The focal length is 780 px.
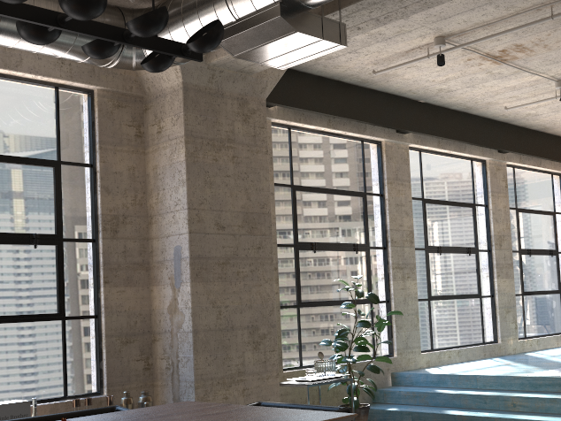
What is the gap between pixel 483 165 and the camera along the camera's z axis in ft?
35.3

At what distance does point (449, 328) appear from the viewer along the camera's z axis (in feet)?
32.1

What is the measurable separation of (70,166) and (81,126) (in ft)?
1.19

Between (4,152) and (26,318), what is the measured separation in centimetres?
128

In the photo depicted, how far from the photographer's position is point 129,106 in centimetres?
690

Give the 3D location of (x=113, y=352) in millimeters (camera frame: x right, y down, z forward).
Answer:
(-1362, 1166, 6487)

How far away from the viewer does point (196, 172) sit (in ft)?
21.6

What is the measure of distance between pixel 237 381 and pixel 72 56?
2.89 m

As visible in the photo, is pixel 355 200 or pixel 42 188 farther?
pixel 355 200

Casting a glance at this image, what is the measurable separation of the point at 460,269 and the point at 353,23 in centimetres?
509

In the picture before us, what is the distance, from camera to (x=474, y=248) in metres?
10.4

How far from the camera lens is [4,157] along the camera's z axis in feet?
20.2

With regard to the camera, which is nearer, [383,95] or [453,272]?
[383,95]

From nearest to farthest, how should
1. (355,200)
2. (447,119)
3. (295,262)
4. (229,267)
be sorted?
(229,267)
(295,262)
(355,200)
(447,119)

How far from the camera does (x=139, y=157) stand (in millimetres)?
6900

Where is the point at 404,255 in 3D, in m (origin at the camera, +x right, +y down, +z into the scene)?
(1.48, 0.53, 9.23)

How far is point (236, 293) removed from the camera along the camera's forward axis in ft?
22.0

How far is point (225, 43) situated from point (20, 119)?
1.84m

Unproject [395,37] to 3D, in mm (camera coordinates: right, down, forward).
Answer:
(1057, -1577, 7199)

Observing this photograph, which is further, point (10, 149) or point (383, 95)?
point (383, 95)

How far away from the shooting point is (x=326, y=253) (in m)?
8.43

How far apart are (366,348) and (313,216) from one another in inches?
62.3

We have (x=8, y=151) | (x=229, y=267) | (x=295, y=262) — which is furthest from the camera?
(x=295, y=262)
